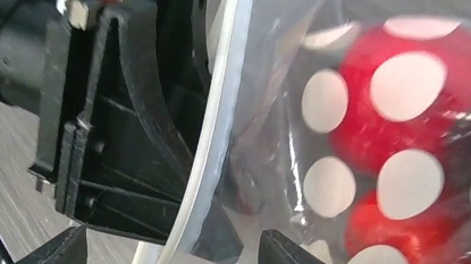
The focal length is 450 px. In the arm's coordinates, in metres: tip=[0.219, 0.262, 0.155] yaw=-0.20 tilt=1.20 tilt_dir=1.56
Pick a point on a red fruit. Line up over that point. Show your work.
Red fruit: at (412, 87)
Where the gripper would land: (230, 257)
Offset right in the picture ≈ 0.081 m
Offset up in the picture ≈ 0.059 m
Picture right, in the arm's axes = (cos(yaw), sin(yaw)) = (cos(-0.20), sin(-0.20)) = (0.980, -0.199)
Picture up, in the arm's axes = (-sin(yaw), cos(yaw)) = (0.199, 0.980)
Move = offset right × picture right + offset up × picture up = 0.081 × (0.980, -0.199) + 0.059 × (0.199, 0.980) = (0.091, 0.042) m
Target = tip + move = (0.219, 0.262) + (0.091, 0.042) = (0.310, 0.304) m
Length of the move = √(0.091² + 0.042²) = 0.100 m
Lined up before moving (within 0.02 m)? 0.100 ≥ 0.02, so no
